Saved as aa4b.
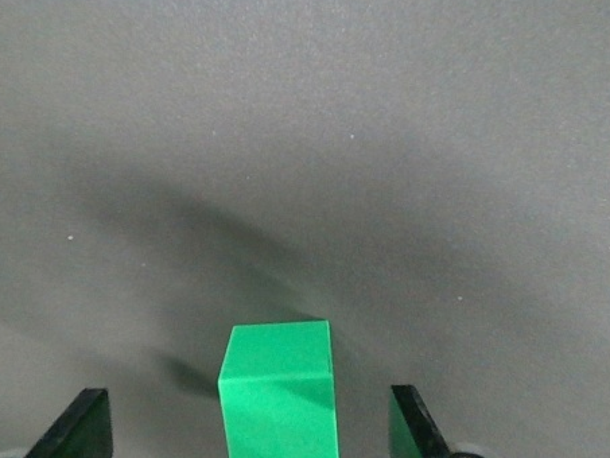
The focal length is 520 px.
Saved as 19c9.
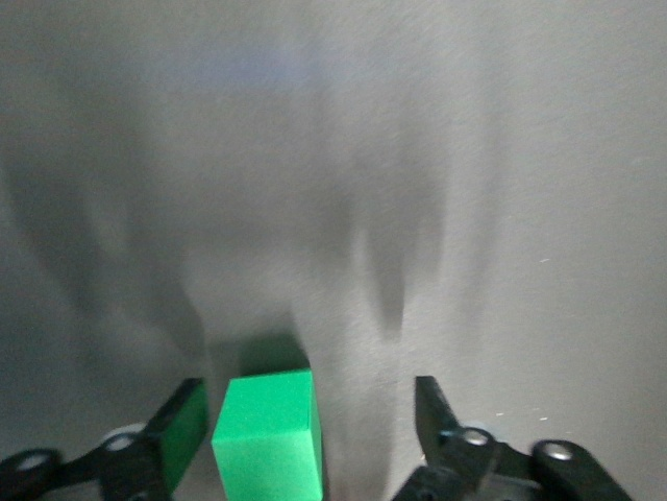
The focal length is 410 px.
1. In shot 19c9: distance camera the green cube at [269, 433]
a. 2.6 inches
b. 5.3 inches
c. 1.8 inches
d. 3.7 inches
b. 5.3 inches
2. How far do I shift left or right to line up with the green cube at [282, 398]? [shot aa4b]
Right by 0.4 inches.
